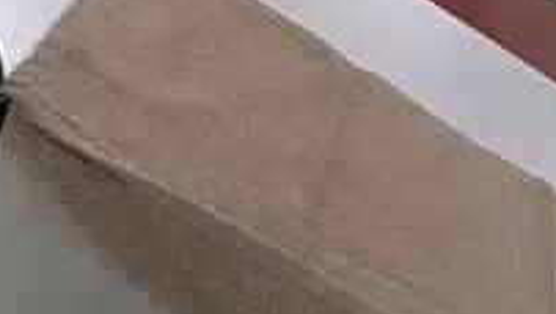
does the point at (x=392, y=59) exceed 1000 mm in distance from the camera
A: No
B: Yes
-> A
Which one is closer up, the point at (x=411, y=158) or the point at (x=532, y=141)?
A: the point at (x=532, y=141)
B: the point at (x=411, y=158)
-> B
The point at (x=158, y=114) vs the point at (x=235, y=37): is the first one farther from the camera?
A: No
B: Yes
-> A
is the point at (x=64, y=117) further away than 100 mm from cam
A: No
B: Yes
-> B
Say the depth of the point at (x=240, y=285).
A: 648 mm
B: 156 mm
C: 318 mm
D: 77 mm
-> C
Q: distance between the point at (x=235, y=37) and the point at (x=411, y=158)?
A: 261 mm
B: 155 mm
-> B
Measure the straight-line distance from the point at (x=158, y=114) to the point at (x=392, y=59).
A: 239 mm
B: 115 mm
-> A
